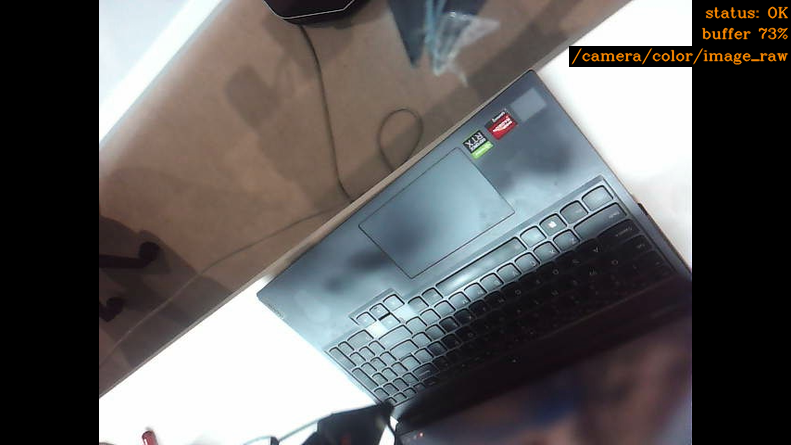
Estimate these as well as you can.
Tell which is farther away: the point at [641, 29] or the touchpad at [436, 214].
The touchpad at [436, 214], by depth.
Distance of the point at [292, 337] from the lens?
Close to 20.1 inches.
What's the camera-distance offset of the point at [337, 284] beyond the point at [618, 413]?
The point at [337, 284] is farther by 4.0 inches.
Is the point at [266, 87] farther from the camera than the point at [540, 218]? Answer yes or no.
Yes
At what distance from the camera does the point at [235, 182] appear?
54.4 inches.
